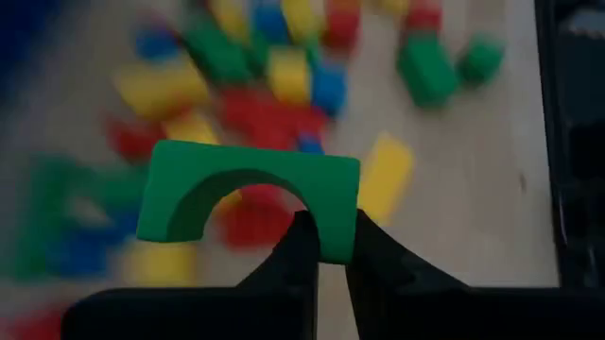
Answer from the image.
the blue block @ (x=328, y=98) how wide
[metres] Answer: 0.030 meters
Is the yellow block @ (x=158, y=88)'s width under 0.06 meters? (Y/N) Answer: Y
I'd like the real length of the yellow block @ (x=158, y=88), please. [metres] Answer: 0.060 meters
